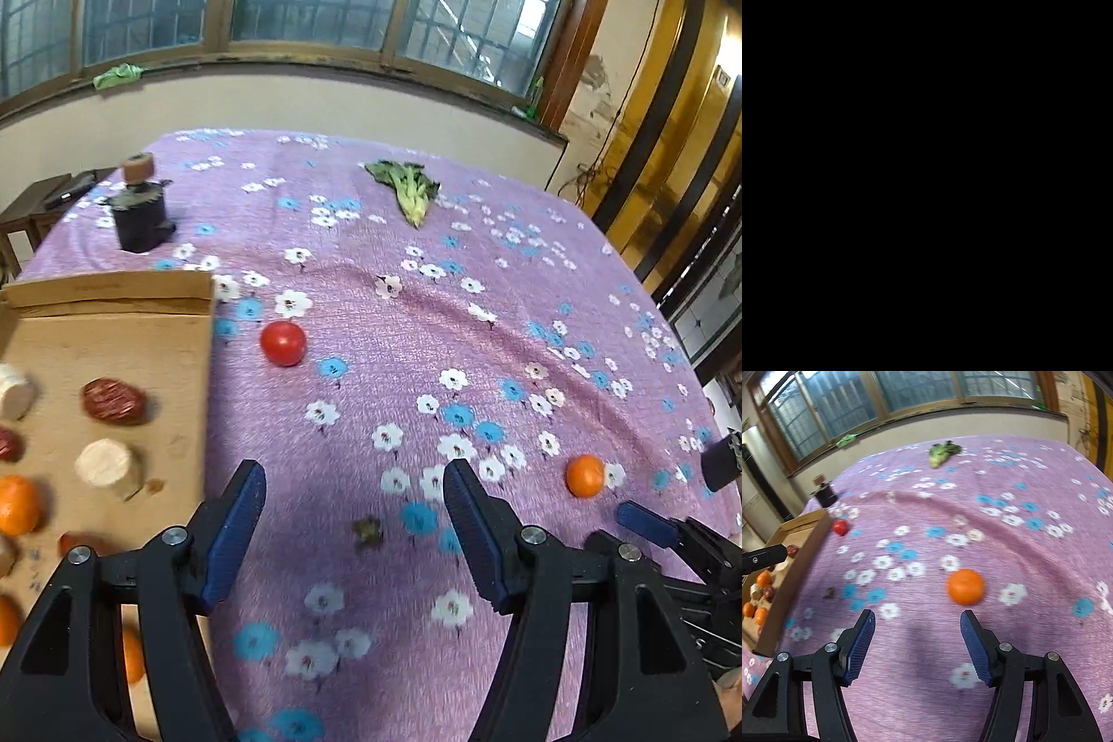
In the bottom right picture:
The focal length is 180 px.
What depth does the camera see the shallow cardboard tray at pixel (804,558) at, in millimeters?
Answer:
around 248 mm
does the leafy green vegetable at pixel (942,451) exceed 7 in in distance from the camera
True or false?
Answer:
true
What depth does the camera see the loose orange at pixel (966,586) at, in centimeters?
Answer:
around 14.3 cm
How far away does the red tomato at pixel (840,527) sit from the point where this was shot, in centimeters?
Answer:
around 27.5 cm
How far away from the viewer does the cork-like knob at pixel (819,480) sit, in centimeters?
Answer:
around 37.5 cm
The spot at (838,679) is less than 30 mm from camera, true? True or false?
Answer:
false
